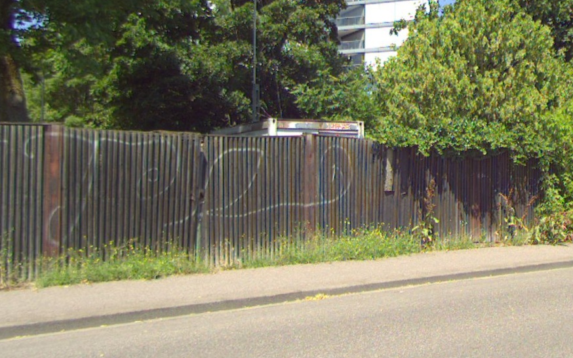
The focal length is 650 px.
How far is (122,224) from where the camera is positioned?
9.78 metres

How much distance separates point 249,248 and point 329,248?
4.66ft

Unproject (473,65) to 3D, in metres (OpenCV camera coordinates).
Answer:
(5.25, -3.06, 17.54)

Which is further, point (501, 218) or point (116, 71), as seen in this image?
point (116, 71)

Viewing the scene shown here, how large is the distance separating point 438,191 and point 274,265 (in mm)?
4373

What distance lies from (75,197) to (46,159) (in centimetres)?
61

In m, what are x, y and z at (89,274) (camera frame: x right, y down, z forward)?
(-2.60, 1.23, 9.26)

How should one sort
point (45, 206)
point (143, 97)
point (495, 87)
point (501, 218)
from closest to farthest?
point (45, 206) < point (501, 218) < point (495, 87) < point (143, 97)

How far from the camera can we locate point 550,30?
19.9 metres

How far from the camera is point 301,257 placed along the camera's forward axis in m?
10.5

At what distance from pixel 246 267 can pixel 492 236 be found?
6150mm

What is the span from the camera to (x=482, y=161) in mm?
13247

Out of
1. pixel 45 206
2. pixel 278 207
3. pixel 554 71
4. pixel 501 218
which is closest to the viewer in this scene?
pixel 45 206

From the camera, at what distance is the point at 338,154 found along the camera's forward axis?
11521 mm

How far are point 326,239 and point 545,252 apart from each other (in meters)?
3.90

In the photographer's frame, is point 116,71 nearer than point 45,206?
No

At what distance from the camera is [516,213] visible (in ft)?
43.9

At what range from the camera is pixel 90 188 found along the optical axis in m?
9.53

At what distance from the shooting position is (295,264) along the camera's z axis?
9.91 metres

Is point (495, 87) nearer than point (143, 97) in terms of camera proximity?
Yes

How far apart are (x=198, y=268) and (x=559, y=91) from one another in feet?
34.7

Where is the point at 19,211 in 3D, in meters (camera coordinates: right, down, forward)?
(-3.45, 0.40, 9.19)

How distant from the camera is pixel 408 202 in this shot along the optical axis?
1222 cm
